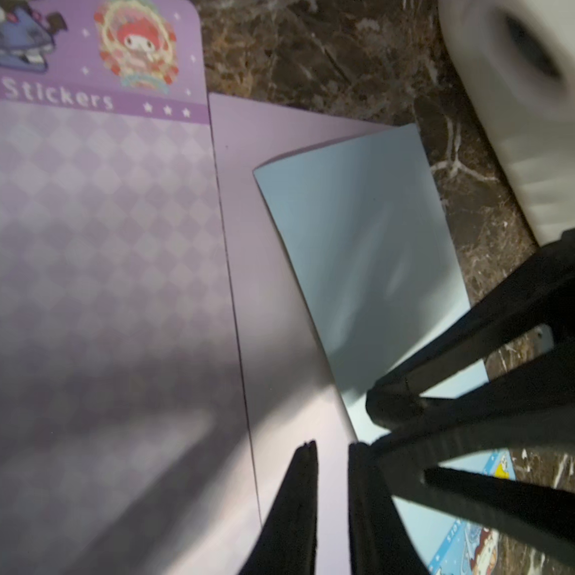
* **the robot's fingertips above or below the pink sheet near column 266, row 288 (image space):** below
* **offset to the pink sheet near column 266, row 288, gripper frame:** left 21mm, then up 30mm, then forward 38mm
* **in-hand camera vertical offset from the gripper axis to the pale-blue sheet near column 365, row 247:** up 31mm
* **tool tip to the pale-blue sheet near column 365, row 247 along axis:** 70mm
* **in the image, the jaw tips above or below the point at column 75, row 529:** above
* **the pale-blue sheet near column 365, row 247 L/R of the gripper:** right
